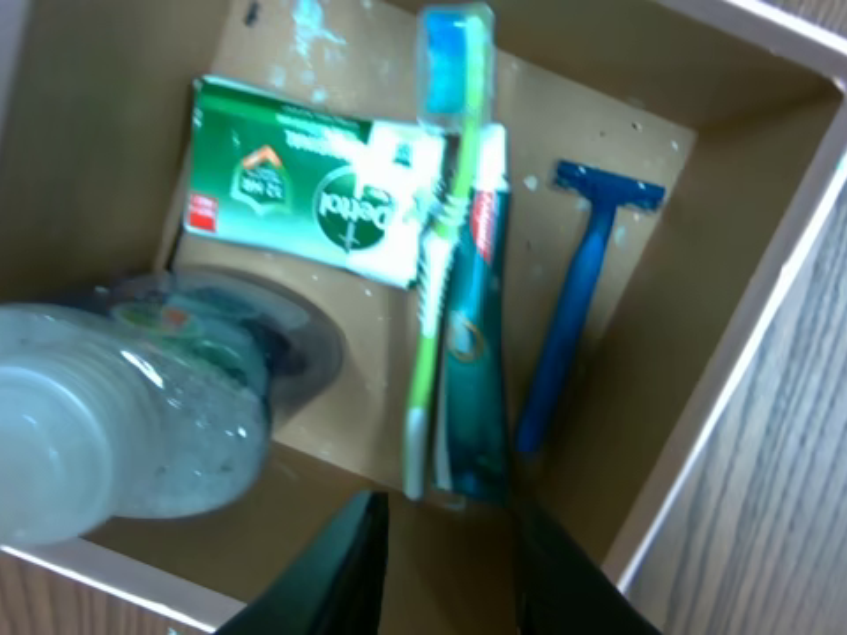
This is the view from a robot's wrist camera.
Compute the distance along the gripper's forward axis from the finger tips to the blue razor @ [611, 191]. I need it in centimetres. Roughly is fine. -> 14
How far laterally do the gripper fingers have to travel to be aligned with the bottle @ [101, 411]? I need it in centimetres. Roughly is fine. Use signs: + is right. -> -7
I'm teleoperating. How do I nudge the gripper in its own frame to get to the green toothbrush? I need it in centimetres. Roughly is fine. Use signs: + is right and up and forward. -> [0, 7, 12]
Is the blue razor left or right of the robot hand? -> right
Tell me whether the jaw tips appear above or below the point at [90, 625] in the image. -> above
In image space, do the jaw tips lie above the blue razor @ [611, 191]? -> no
